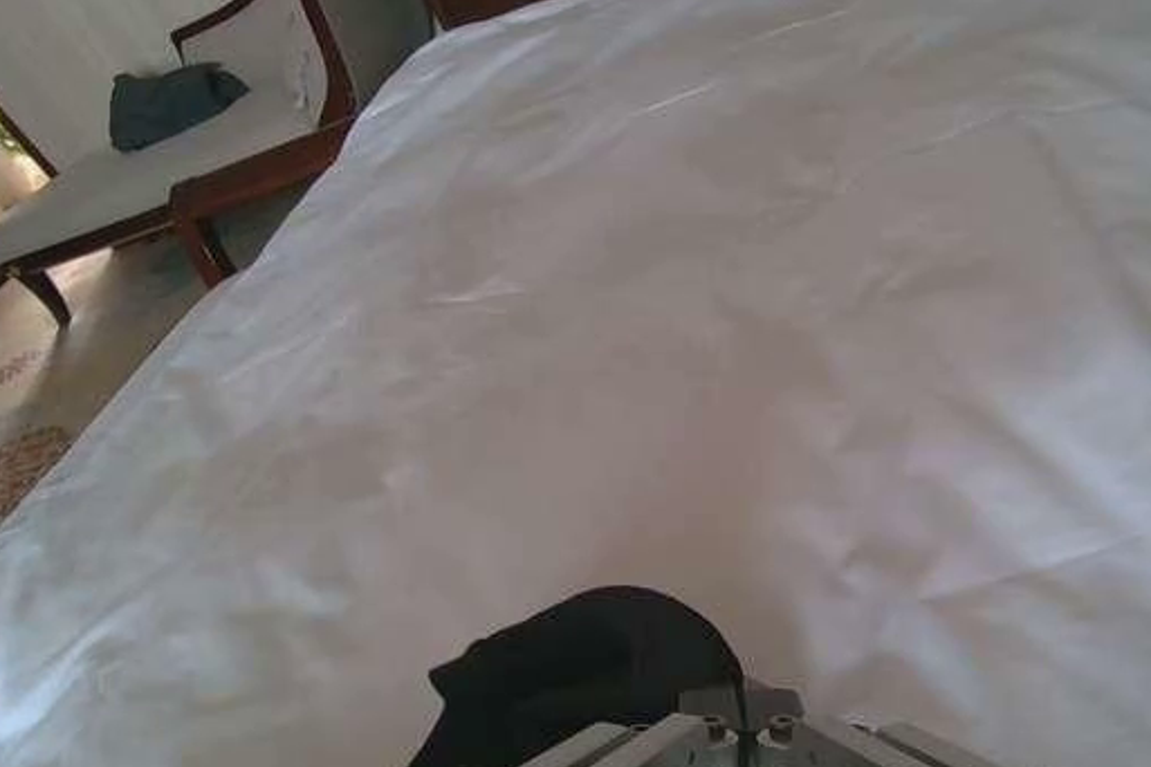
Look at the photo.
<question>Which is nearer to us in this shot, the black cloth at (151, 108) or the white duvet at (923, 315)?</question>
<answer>That would be the white duvet.</answer>
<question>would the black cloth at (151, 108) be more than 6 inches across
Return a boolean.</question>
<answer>True</answer>
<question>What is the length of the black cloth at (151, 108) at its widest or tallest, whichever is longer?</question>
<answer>Around 0.428 metres long.</answer>
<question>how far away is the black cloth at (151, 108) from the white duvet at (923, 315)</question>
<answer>roughly 3.391 metres</answer>
